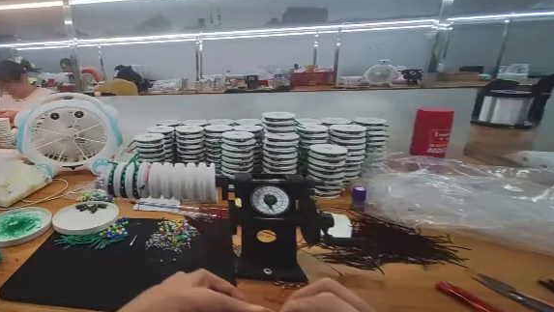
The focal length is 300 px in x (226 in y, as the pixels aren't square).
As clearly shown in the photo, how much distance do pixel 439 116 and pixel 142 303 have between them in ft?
2.773

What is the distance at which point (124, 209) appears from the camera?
565 millimetres

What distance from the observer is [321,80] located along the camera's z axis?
3292 mm

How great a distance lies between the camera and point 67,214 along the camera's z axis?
520 mm

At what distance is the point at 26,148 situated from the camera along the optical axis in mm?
616

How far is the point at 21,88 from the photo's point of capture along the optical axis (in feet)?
4.111

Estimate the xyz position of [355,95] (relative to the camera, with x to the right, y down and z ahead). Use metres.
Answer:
(0.210, -0.236, 0.987)

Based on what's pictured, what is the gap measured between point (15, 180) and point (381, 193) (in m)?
0.732

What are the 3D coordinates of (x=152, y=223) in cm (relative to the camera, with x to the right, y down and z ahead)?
(-21.8, 16.4, 53.8)

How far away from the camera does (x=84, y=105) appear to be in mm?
659

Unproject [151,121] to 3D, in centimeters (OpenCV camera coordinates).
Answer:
(-32.7, -11.5, 76.8)

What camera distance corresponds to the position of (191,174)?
21.84 inches

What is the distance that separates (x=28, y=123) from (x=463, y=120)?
43.32 inches

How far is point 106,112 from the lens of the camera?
2.268 feet

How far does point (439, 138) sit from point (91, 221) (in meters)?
0.835

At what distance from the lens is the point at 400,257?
571 mm
